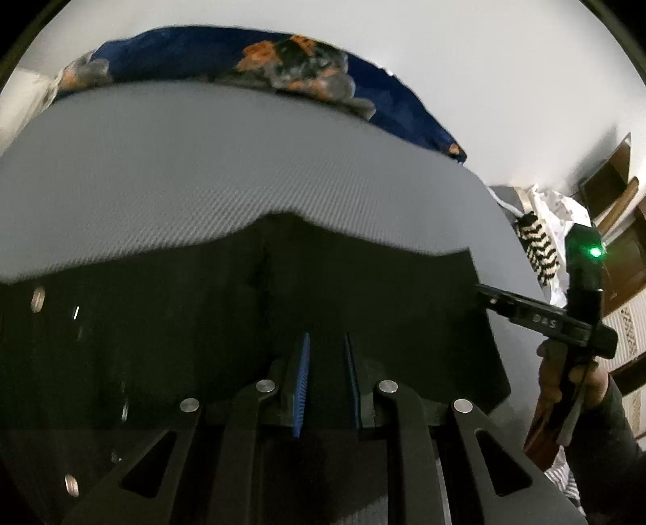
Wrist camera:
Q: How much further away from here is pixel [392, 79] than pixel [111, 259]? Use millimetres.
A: 271 mm.
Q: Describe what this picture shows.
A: A gripper's jaws reach over a black piece of cloth on a grey surface, with a floral blue fabric at the far edge and a hand holding another black device on the right.
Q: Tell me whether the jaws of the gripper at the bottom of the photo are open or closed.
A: The jaws are open, with a gap between them.
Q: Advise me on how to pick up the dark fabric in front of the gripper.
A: Pinch it gently near an edge and lift slowly so it doesn't bunch up.
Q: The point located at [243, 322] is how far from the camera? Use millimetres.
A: 151 mm.
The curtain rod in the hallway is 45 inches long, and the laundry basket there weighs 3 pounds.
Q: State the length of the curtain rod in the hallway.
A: 45 inches
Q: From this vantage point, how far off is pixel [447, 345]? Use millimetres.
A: 219 mm.
